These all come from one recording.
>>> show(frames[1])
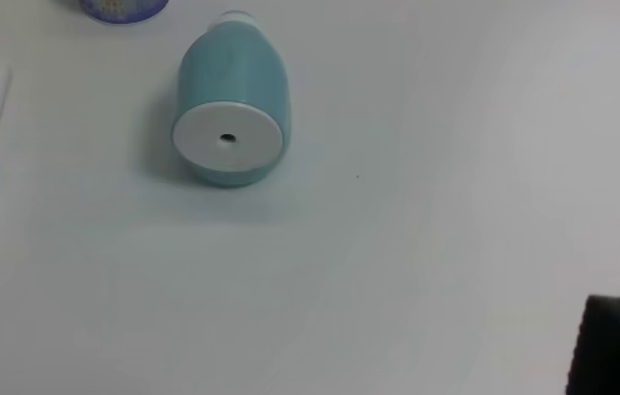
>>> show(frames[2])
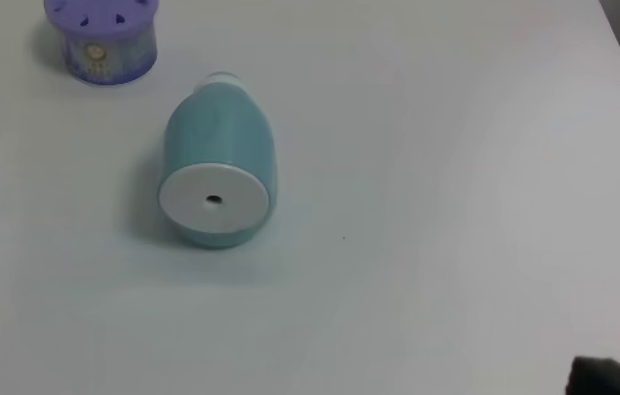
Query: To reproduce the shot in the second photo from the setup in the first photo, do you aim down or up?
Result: up
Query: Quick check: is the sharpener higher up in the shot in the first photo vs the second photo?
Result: yes
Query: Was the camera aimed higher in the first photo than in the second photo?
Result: no
